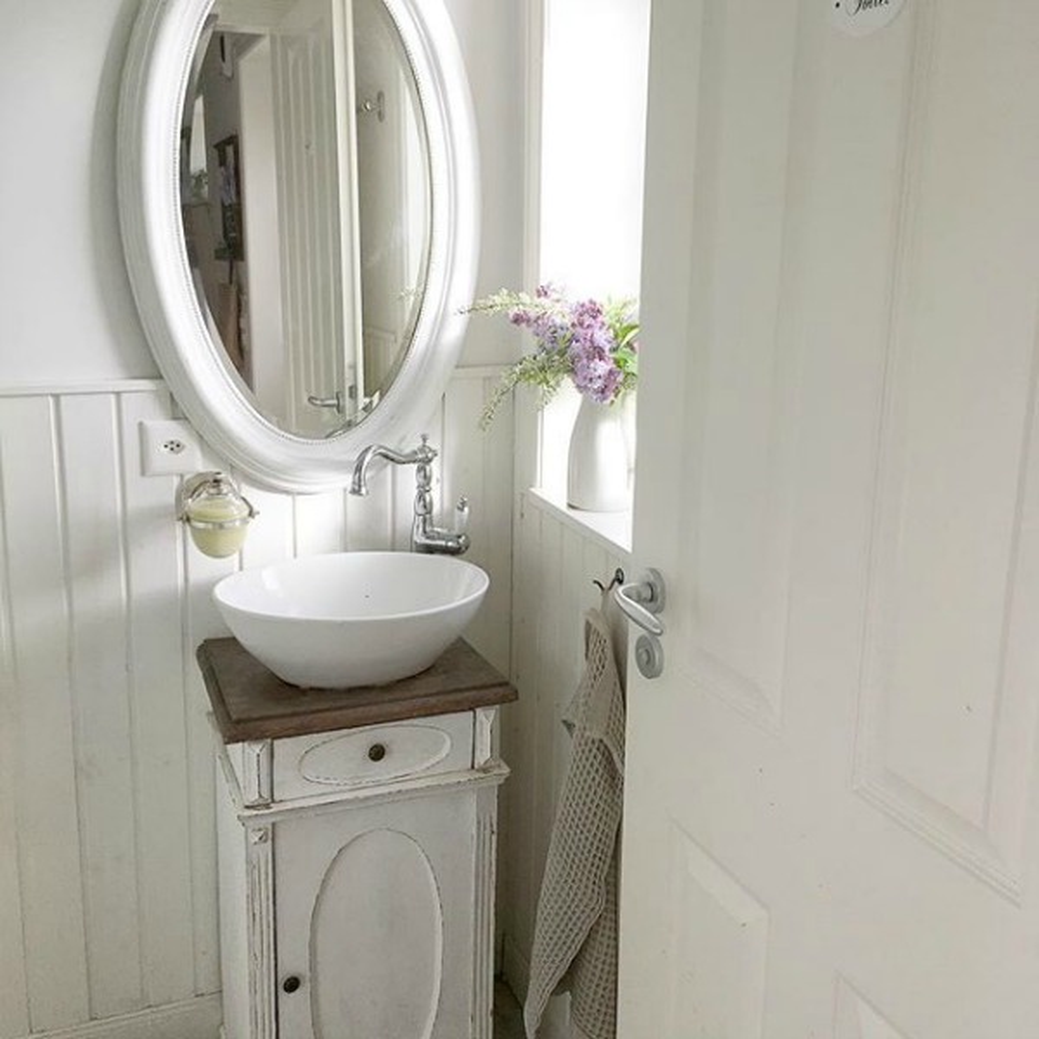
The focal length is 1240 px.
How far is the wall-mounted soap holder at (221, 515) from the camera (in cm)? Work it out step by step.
Endpoints: (188, 477), (241, 549)
Physical size ≈ 14.1 cm
Size in pixels = √((241 − 188)² + (549 − 477)²) = 89 px
Depth = focal length × physical size / size in pixels = 1240 × 14.1 / 89 = 196.4 cm
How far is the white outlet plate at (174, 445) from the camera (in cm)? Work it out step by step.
Endpoints: (140, 451), (201, 451)
Physical size ≈ 9.7 cm
Size in pixels = 201 − 140 = 61 px
Depth = focal length × physical size / size in pixels = 1240 × 9.7 / 61 = 197.2 cm
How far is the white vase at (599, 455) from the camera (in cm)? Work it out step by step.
Endpoints: (599, 402), (599, 513)
Physical size ≈ 17.8 cm
Size in pixels = 513 − 402 = 111 px
Depth = focal length × physical size / size in pixels = 1240 × 17.8 / 111 = 198.8 cm
